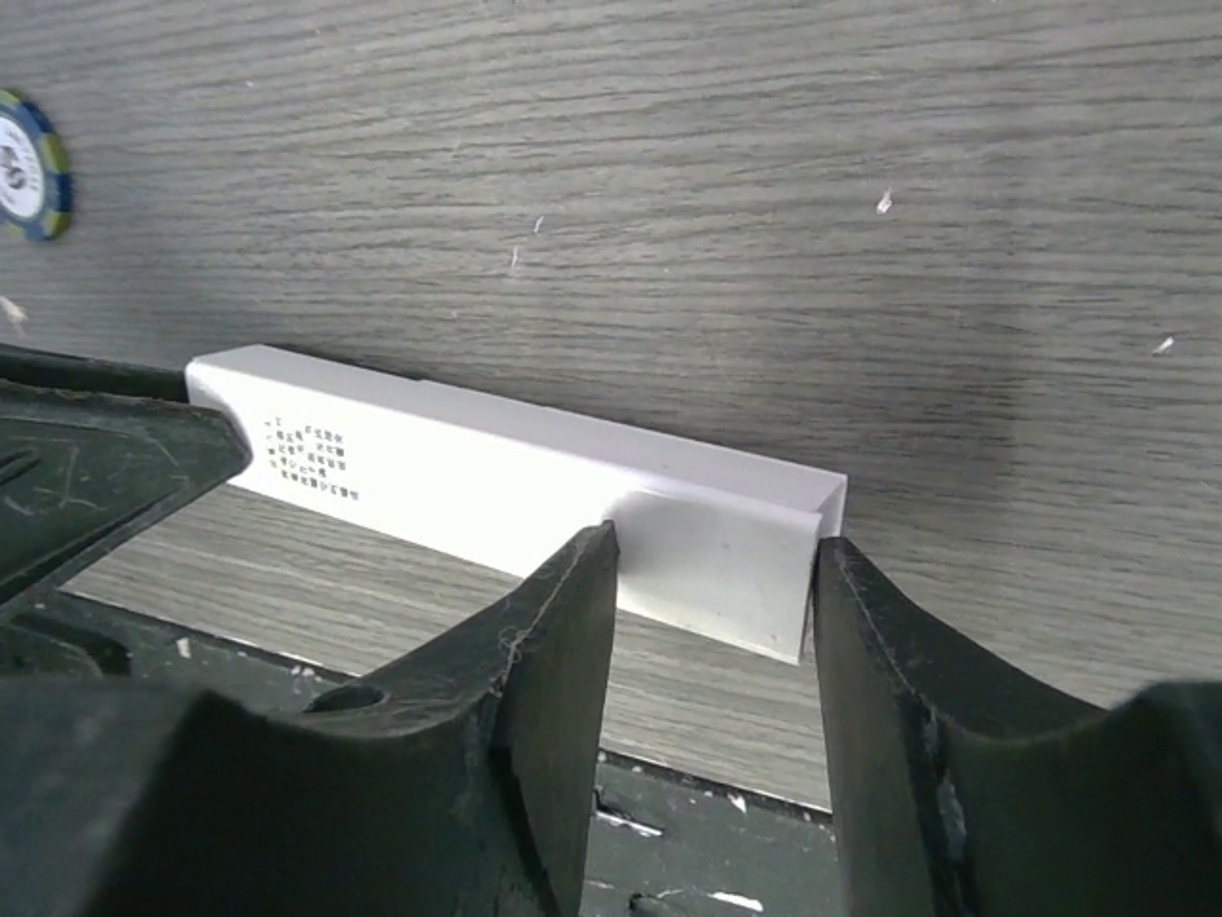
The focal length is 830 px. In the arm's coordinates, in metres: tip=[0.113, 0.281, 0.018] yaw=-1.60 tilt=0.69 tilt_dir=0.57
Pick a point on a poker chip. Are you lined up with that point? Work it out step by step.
Poker chip: at (14, 144)
Where the gripper would land if it went straight down: (712, 554)
Error right in the picture ~ -0.214 m
Error up in the picture ~ 0.074 m
Picture right, in the arm's axes = (cos(yaw), sin(yaw)) = (cos(-1.60), sin(-1.60)) = (-0.029, -1.000)
Picture up, in the arm's axes = (-sin(yaw), cos(yaw)) = (1.000, -0.029)
Move = error right * picture right + error up * picture up = -0.214 * (-0.029, -1.000) + 0.074 * (1.000, -0.029) = (0.080, 0.212) m
New position = tip + move = (0.113, 0.281) + (0.080, 0.212) = (0.193, 0.493) m
Length of the move = sqrt(0.080**2 + 0.212**2) = 0.227 m
Lined up (within 0.02 m)? 0.227 >= 0.02, so no
